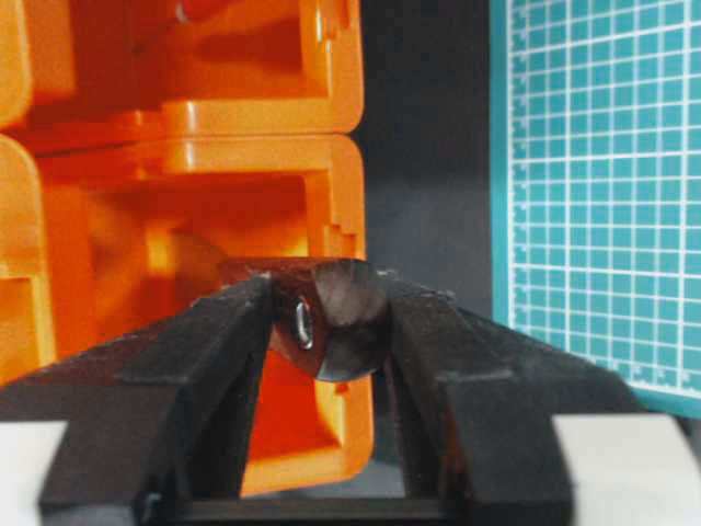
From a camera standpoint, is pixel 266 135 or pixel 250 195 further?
pixel 250 195

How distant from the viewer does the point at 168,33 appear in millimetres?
315

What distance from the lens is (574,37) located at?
0.316 metres

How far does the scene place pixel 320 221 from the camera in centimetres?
21.7

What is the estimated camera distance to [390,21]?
38.9 centimetres

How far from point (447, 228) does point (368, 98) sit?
9.1 centimetres

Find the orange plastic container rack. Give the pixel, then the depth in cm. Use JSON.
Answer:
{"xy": [220, 110], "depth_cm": 19.9}

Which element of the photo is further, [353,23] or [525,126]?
[525,126]

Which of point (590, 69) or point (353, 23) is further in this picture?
point (590, 69)

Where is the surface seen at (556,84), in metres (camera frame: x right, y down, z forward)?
(0.102, -0.081, 0.324)

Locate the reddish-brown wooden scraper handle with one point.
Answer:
(333, 318)

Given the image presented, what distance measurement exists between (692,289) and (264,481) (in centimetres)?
19.7

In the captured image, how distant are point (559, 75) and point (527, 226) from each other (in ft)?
0.239

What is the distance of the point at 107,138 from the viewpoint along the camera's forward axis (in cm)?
21.9

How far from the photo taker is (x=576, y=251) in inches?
12.83

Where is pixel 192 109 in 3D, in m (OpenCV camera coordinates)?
(-0.041, -0.042, 0.198)

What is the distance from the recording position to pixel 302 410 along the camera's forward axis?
24.5 cm

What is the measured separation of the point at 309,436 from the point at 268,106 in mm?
105

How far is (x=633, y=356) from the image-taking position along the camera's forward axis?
0.312m
